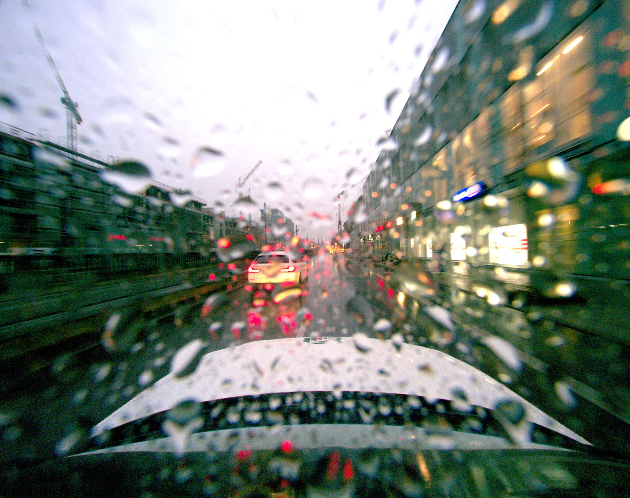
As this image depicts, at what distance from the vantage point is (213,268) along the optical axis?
845 cm

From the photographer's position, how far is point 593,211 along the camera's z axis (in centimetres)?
804

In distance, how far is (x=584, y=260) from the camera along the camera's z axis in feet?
39.1

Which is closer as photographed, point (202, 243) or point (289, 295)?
point (289, 295)

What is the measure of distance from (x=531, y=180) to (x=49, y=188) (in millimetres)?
62176

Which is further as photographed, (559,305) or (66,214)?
(66,214)

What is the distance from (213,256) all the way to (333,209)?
185 ft

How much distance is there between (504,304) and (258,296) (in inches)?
273

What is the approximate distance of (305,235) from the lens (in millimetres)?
63943

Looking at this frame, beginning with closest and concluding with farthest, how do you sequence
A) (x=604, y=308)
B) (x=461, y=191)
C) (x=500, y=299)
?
(x=604, y=308) → (x=500, y=299) → (x=461, y=191)

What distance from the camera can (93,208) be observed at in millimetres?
47031

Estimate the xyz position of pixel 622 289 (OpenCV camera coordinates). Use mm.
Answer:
(9164, 1239, 7132)

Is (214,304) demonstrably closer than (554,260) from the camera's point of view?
Yes

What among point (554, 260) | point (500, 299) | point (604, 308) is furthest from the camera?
point (554, 260)

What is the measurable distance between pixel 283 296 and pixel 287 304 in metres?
0.30

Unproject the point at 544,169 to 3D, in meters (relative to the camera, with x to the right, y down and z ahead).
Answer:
(6.96, -2.38, 7.29)

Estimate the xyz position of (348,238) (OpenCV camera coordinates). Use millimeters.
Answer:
(9162, -2675, 72997)

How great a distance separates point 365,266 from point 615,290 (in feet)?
97.6

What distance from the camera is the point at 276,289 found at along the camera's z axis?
290 inches

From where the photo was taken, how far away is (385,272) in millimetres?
14850

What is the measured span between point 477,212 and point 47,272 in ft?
59.1

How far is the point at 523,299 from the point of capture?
6.34 meters

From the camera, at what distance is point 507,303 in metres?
6.25
